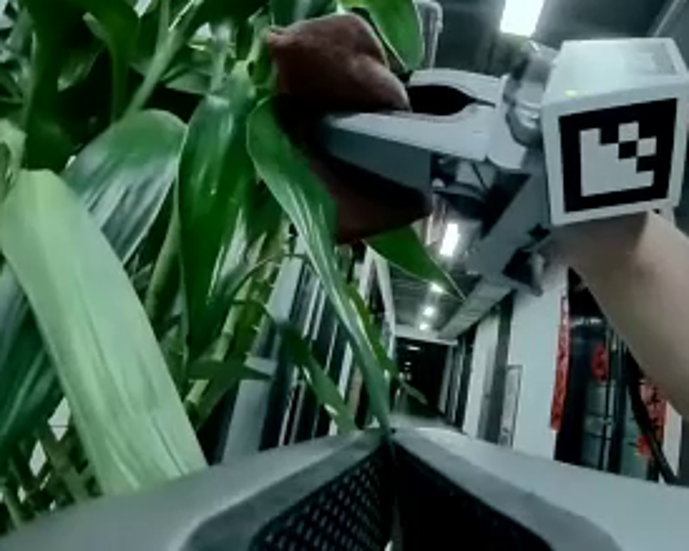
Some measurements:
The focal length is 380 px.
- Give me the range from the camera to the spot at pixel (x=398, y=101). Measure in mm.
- Estimated at 197mm.
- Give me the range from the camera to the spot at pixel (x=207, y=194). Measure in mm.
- Estimated at 179mm.
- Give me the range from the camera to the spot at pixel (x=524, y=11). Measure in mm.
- Estimated at 1581mm.
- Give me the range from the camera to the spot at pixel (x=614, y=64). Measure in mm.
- Estimated at 129mm.
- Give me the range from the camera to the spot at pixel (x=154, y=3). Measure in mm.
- Estimated at 256mm.
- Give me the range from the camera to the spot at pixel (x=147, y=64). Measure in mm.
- Estimated at 258mm.
